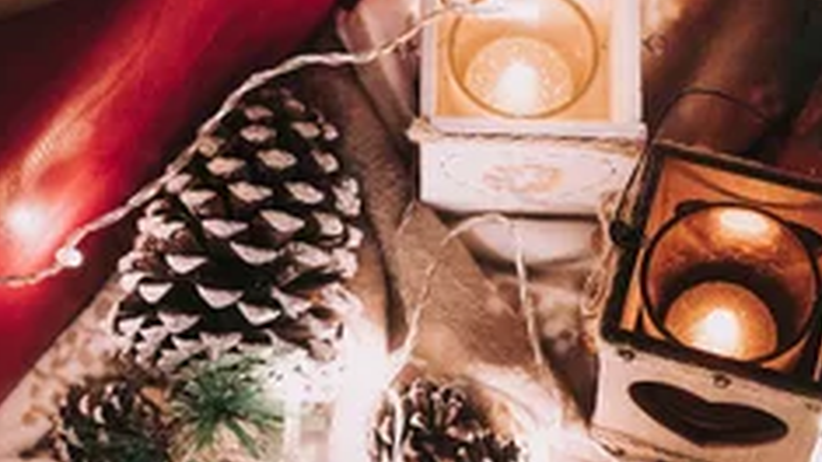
1. Could you estimate how far the brown wooden lantern @ x=729, y=313 is from the camera?
About 637 millimeters
2. Camera-to-spot at x=687, y=75 range?
About 721 millimeters
3. How much distance separates the camera from the green pine needles @ x=183, y=456?
About 637 millimeters
4. Measure the spot at x=557, y=15 to the lit candle inside lantern @ x=526, y=50, straight line.
About 16 millimeters
5. Give me the depth of the lit candle inside lantern @ x=526, y=50.
About 676 millimeters
6. How much distance separates the camera from the spot at x=508, y=302?
About 701 millimeters
